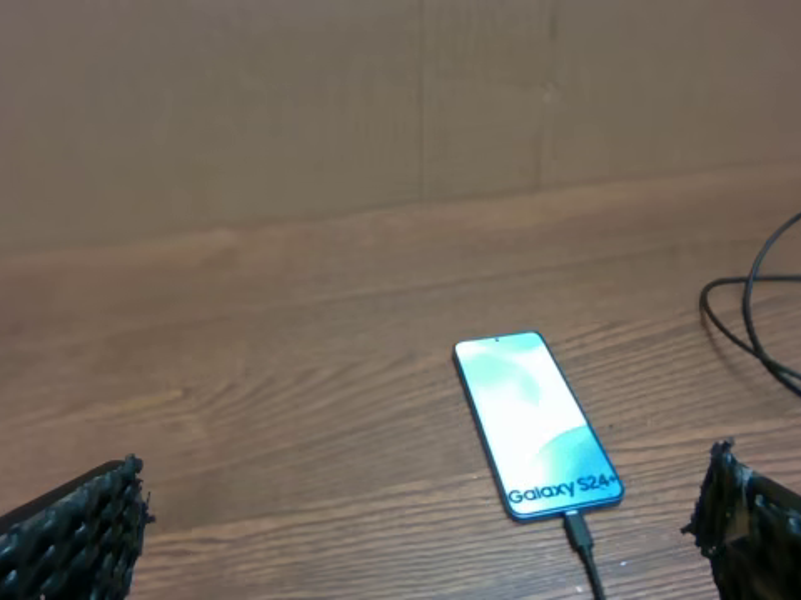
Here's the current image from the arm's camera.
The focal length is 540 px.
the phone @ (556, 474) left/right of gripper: right
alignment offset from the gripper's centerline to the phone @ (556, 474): right by 9.6 cm and down by 17.9 cm
